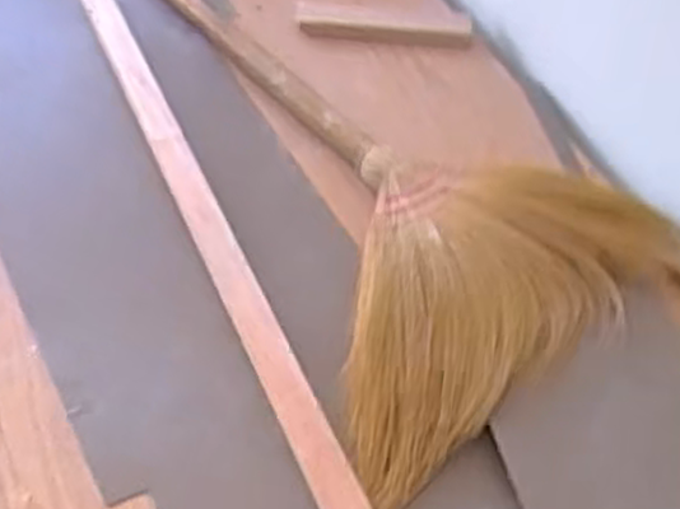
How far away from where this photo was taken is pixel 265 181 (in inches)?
39.27

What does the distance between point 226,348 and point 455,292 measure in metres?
0.189

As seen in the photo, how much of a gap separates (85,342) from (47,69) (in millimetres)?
356

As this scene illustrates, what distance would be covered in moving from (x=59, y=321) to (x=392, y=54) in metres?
0.440

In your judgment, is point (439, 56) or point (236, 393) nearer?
point (236, 393)

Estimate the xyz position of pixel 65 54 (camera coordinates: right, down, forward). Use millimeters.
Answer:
(-288, -211, 1072)

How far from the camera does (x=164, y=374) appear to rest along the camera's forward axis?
79.2 cm

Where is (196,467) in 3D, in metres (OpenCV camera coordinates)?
(-0.105, 0.157, 0.725)

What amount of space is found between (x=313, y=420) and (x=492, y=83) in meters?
0.453

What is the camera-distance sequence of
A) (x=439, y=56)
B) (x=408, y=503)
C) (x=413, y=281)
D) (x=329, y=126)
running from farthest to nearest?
(x=439, y=56), (x=329, y=126), (x=413, y=281), (x=408, y=503)

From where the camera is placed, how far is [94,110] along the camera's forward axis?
102.7cm

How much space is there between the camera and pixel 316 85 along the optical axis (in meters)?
1.022

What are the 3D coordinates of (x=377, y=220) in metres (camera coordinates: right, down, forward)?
(0.033, -0.029, 0.855)

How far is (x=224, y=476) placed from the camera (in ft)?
2.361

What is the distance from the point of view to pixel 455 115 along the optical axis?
100.9 centimetres

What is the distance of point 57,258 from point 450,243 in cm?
38.0

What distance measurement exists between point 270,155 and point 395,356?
1.024 ft

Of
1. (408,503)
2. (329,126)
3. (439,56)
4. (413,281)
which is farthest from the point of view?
(439,56)

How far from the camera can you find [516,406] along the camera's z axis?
0.738 metres

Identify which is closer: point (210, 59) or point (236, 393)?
point (236, 393)

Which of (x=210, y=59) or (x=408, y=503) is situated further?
(x=210, y=59)

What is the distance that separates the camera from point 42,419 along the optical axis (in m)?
0.759

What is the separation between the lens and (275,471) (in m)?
0.719
